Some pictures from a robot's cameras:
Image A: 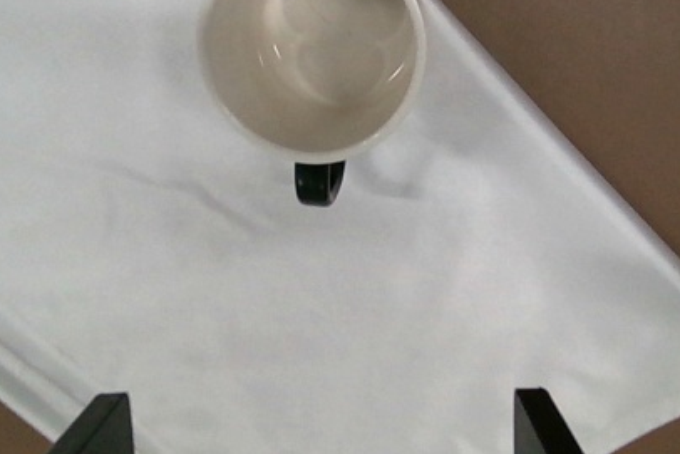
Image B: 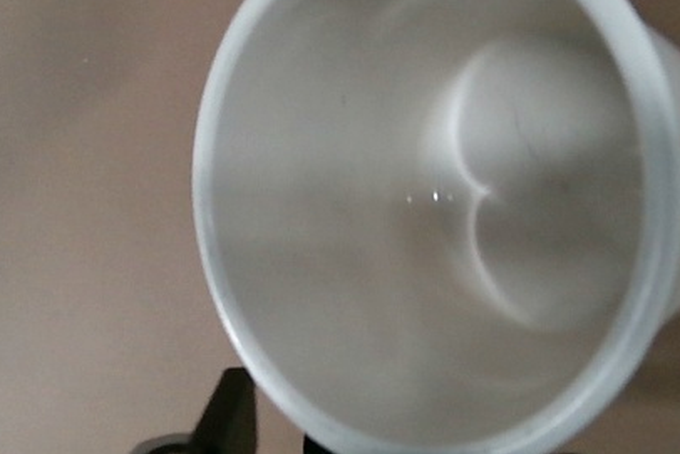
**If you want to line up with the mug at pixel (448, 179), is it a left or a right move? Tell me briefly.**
I'd say right.

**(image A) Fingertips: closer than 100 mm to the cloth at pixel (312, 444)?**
no

